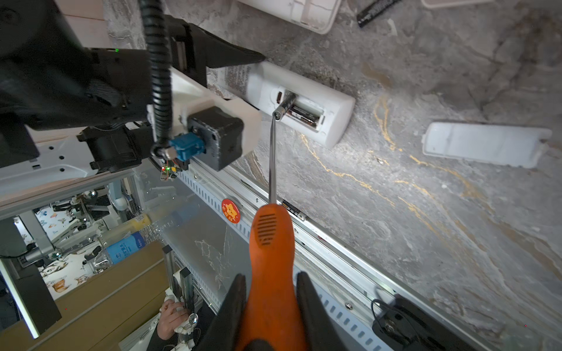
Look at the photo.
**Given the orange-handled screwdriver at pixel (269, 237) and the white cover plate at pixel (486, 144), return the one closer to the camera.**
orange-handled screwdriver

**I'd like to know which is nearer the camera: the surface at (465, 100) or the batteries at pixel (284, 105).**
surface at (465, 100)

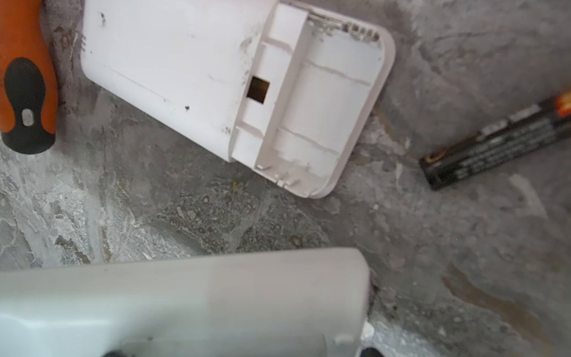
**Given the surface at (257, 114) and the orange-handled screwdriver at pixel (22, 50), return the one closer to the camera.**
surface at (257, 114)

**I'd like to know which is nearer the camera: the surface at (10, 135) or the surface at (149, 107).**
surface at (149, 107)

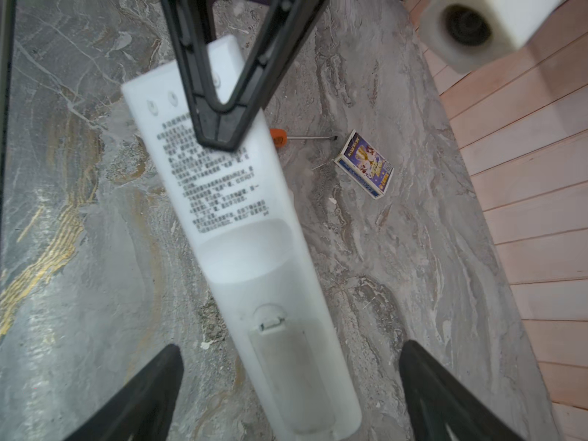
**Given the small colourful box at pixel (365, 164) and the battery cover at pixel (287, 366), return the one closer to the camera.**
battery cover

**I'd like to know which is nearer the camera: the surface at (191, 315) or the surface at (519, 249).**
surface at (191, 315)

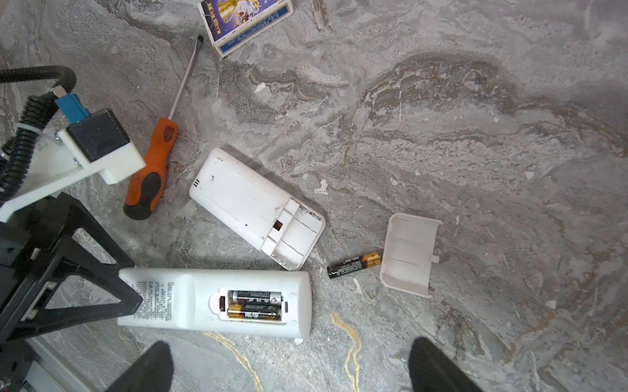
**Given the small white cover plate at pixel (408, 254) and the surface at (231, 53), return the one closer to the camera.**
small white cover plate at pixel (408, 254)

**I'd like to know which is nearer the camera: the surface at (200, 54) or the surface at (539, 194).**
surface at (539, 194)

